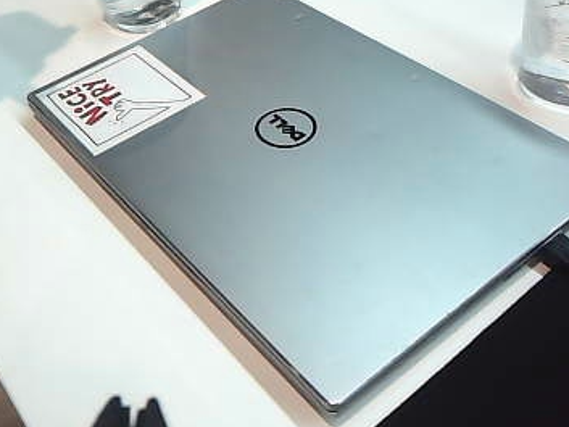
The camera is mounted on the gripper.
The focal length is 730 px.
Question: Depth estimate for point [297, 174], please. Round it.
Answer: 45 cm

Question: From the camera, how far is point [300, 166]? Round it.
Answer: 46 cm

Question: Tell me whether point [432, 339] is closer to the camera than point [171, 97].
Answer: yes

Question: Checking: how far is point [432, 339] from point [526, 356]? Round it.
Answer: 4 cm

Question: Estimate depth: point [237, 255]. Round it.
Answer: 41 cm

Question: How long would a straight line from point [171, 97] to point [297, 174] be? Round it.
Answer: 12 cm

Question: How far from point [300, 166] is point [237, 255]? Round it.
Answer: 8 cm

